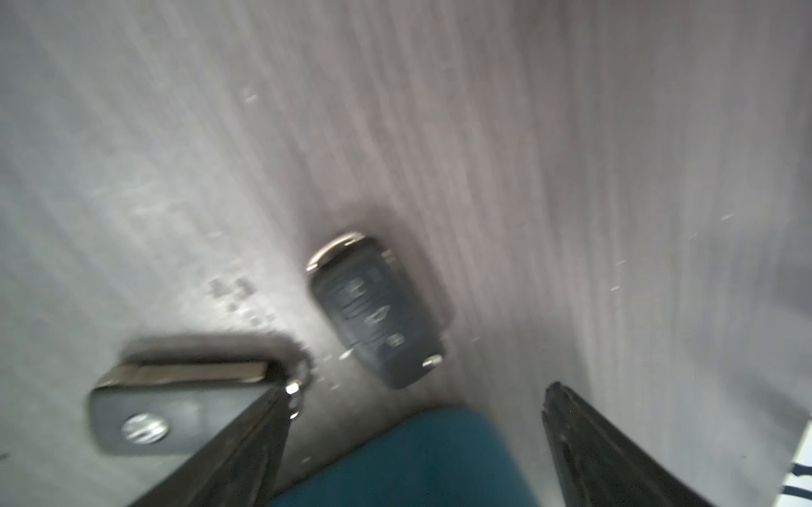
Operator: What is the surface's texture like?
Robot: It is greyish with a streaky, wood-grain-like pattern.
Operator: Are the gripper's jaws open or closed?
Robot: The gripper's jaws are open, with a wide gap between them.
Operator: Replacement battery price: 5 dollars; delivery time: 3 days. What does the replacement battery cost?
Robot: 5 dollars
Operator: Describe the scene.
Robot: Two dark car key fobs lie on a grey, streaky surface, one near the middle and one at the lower left. Two dark gripper fingers reach in from the bottom edge, with a dark teal object between them. Part of something white with black markings shows at the right edge.
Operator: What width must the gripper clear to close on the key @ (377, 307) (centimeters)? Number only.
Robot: 3.5
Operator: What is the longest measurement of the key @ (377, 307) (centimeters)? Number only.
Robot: 6.7
